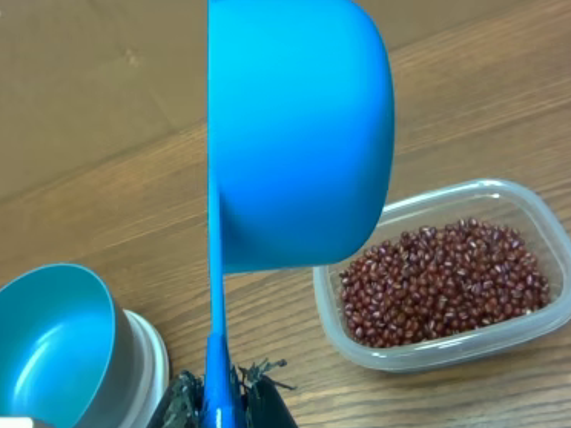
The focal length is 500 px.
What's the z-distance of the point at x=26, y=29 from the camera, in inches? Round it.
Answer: Roughly 20 in.
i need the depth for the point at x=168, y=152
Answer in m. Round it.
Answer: The depth is 0.62 m.
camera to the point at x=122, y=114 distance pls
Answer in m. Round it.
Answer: 0.61 m from the camera.
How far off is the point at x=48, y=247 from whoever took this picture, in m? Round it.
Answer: The depth is 0.59 m.
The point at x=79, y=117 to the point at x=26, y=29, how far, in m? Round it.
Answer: Looks like 0.12 m.
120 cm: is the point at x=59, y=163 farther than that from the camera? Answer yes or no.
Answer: No
